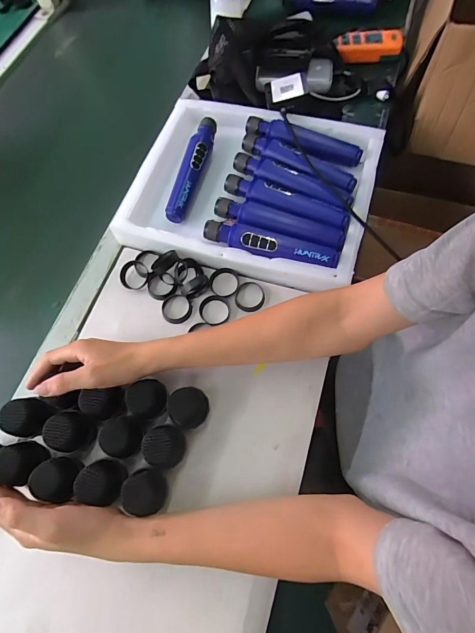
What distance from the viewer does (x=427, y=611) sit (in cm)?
23.5

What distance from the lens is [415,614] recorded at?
0.243 m

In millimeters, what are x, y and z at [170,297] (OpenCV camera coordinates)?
(-97, -28, 487)

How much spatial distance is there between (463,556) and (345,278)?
0.303 m

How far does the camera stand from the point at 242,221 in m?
0.478

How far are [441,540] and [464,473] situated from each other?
0.083 m

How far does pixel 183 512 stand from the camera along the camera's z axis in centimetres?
35.8

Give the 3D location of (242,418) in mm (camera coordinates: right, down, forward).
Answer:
(6, 131, 431)

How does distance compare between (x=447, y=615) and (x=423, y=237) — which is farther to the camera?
(x=423, y=237)

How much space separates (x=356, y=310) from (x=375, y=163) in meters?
0.284

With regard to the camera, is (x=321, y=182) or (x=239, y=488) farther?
(x=321, y=182)

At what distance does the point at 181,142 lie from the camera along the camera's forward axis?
0.615 m

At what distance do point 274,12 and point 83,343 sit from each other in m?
0.824

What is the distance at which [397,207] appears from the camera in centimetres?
77.3

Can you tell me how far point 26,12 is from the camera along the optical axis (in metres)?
0.835

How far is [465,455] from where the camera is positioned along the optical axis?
12.18 inches

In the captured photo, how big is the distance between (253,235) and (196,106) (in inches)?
11.48

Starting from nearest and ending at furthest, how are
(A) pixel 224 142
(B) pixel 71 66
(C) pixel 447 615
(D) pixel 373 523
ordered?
(C) pixel 447 615, (D) pixel 373 523, (A) pixel 224 142, (B) pixel 71 66

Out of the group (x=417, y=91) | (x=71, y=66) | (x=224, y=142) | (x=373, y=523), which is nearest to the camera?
(x=373, y=523)

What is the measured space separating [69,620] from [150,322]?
344 mm

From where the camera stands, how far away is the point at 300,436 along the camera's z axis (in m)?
0.411

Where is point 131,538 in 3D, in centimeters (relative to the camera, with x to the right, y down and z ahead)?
(-10.2, 21.5, 32.5)

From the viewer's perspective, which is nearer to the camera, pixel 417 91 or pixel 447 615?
pixel 447 615
